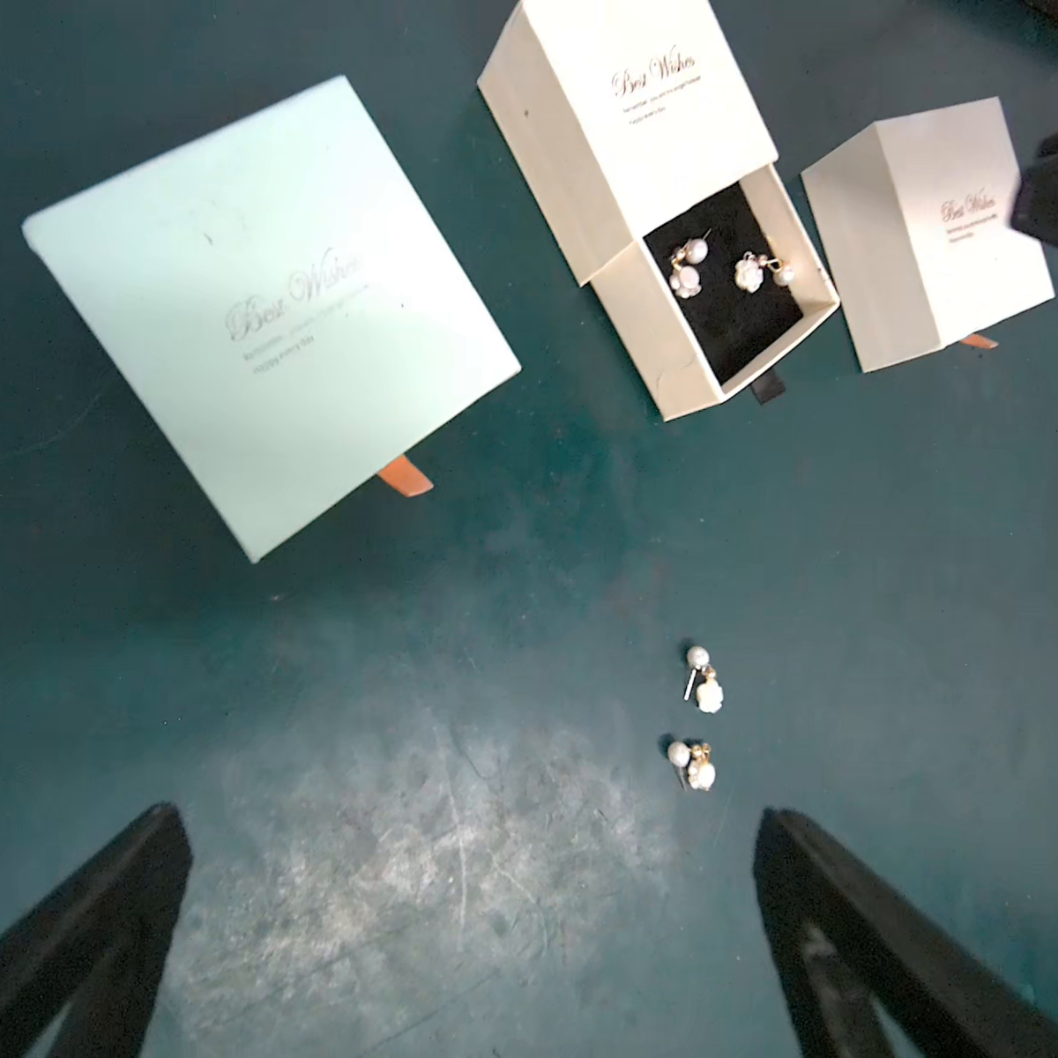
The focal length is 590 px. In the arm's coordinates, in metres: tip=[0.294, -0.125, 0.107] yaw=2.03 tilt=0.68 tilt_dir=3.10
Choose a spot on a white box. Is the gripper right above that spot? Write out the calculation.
White box: pixel (914, 189)
Spot straight below the gripper: (364, 725)
Offset right in the picture ≈ 0.216 m
Offset up in the picture ≈ 0.193 m
Picture right, in the arm's axes = (cos(yaw), sin(yaw)) = (cos(2.03), sin(2.03)) = (-0.443, 0.896)
Picture up, in the arm's axes = (-sin(yaw), cos(yaw)) = (-0.896, -0.443)
Move = offset right × picture right + offset up × picture up = 0.216 × (-0.443, 0.896) + 0.193 × (-0.896, -0.443) = (-0.269, 0.108) m
New position = tip + move = (0.294, -0.125) + (-0.269, 0.108) = (0.025, -0.017) m
Length of the move = √((-0.269)² + 0.108²) = 0.290 m
Lined up (within 0.02 m)? 0.290 ≥ 0.02, so no
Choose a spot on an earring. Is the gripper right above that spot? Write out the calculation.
Earring: pixel (749, 270)
Spot straight below the gripper: (364, 725)
Offset right in the picture ≈ 0.138 m
Offset up in the picture ≈ 0.153 m
Picture right, in the arm's axes = (cos(yaw), sin(yaw)) = (cos(2.03), sin(2.03)) = (-0.443, 0.896)
Picture up, in the arm's axes = (-sin(yaw), cos(yaw)) = (-0.896, -0.443)
Move = offset right × picture right + offset up × picture up = 0.138 × (-0.443, 0.896) + 0.153 × (-0.896, -0.443) = (-0.198, 0.056) m
New position = tip + move = (0.294, -0.125) + (-0.198, 0.056) = (0.096, -0.069) m
Length of the move = √((-0.198)² + 0.056²) = 0.206 m
Lined up (within 0.02 m)? 0.206 ≥ 0.02, so no
